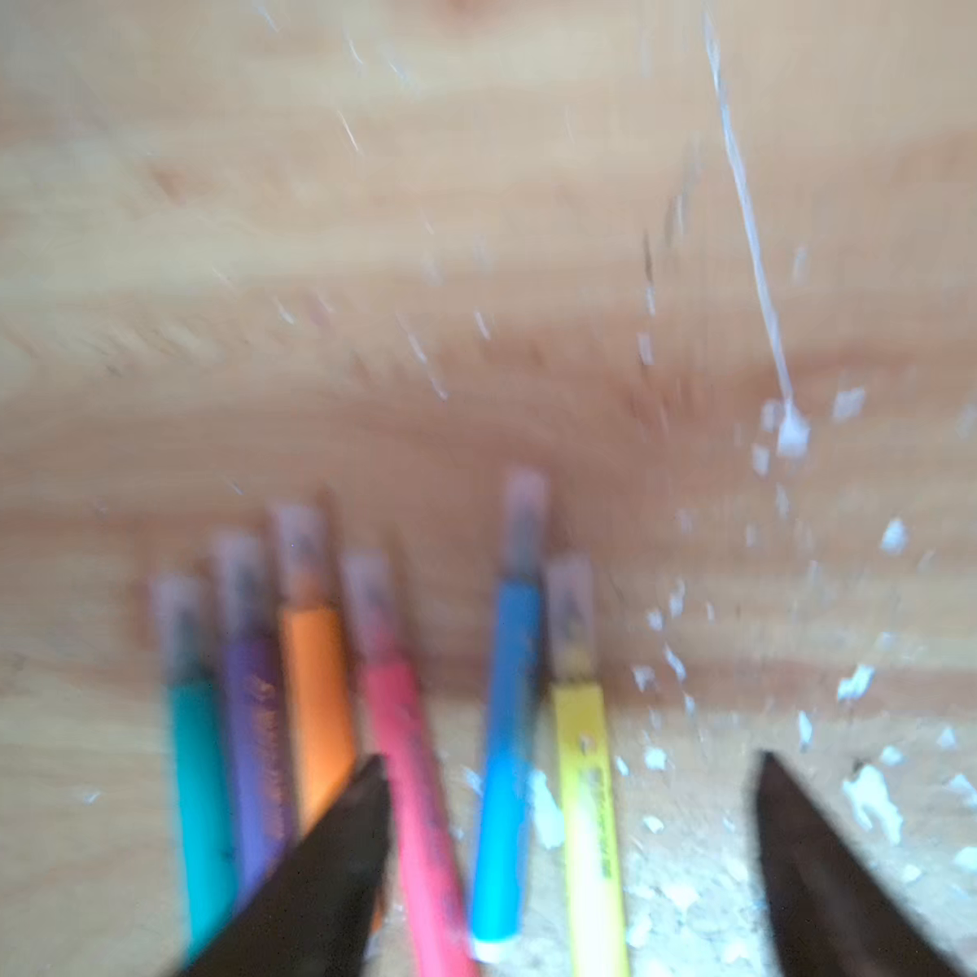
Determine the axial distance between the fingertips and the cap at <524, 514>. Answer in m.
0.103 m.
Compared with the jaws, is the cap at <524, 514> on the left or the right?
Left.
